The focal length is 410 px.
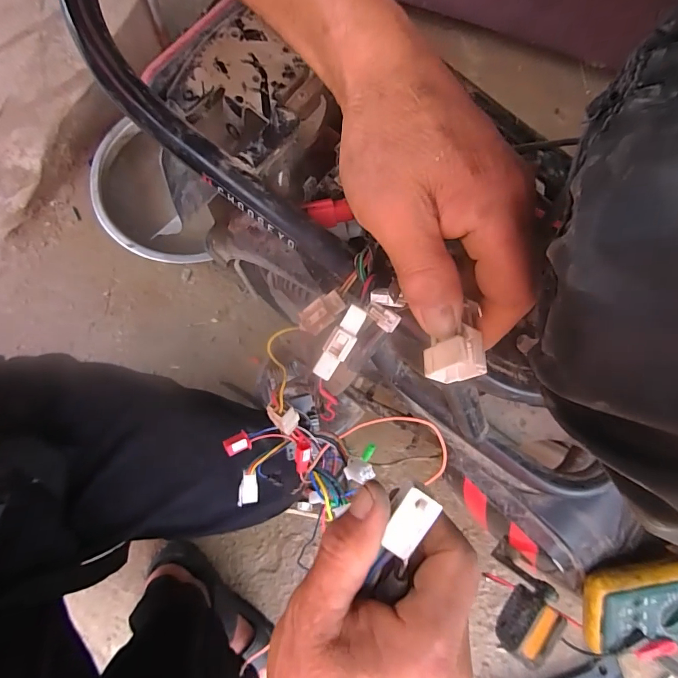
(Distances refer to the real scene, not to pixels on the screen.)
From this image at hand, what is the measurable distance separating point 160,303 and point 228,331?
0.511 feet

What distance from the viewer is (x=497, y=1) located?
3.086 feet

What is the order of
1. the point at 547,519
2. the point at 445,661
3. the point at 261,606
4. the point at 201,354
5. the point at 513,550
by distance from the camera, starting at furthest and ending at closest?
1. the point at 201,354
2. the point at 261,606
3. the point at 513,550
4. the point at 547,519
5. the point at 445,661

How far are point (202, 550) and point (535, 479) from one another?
62.5 centimetres

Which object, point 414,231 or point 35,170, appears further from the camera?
point 35,170

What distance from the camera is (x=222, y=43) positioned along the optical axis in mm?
257

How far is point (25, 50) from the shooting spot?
93.1 cm

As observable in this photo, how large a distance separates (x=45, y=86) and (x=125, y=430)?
0.893 meters

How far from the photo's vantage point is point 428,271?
0.567ft

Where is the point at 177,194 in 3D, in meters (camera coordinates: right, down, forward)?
(-0.129, -0.115, 0.329)

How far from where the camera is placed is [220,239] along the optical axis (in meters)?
0.523

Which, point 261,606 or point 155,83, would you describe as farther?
point 261,606

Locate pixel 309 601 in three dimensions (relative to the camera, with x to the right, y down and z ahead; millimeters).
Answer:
(-13, 113, 176)

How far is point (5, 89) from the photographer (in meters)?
0.927

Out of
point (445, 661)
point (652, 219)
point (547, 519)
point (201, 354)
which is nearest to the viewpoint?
point (652, 219)

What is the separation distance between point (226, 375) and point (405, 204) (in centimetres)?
70.1

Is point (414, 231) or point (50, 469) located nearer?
point (414, 231)

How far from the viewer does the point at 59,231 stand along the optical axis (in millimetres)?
904

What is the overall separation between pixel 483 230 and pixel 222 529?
1.741 ft

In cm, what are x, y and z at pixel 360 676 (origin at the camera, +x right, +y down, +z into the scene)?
(0.8, 13.1, 15.9)

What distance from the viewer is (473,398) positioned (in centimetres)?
28.4

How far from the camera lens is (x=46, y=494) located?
1.378ft
